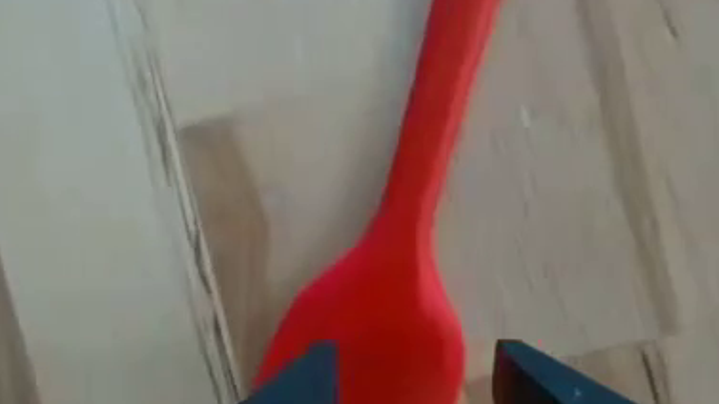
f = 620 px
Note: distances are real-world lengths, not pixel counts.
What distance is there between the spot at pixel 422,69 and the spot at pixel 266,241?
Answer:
Going straight from the spot at pixel 422,69 to the spot at pixel 266,241 covers 0.046 m.
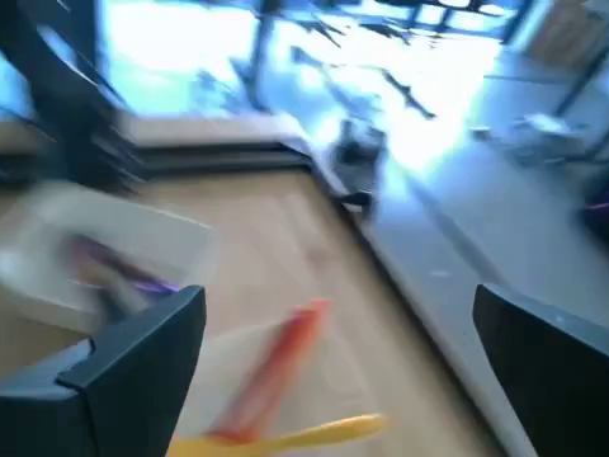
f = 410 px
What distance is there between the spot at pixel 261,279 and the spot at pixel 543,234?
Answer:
Going straight from the spot at pixel 261,279 to the spot at pixel 543,234 covers 2.254 m.
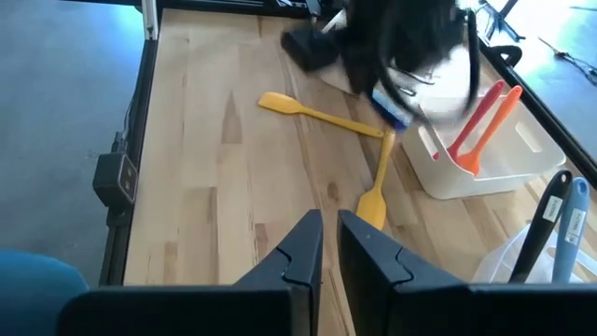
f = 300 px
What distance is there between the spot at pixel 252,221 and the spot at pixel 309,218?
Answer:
Going straight from the spot at pixel 252,221 to the spot at pixel 309,218 covers 0.288 m.
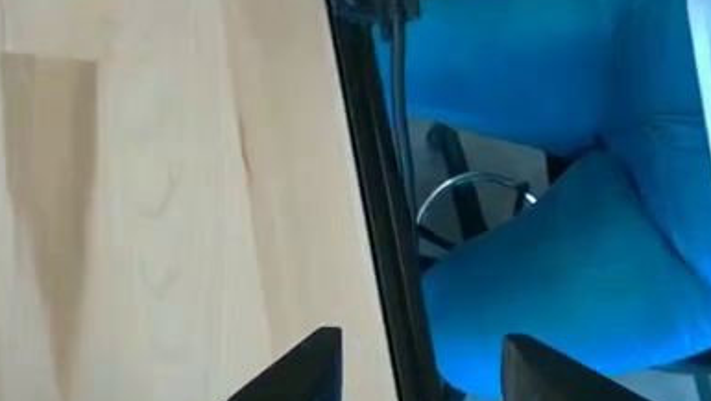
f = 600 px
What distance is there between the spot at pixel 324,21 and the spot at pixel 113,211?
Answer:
Going straight from the spot at pixel 324,21 to the spot at pixel 113,211 covers 0.136 m.
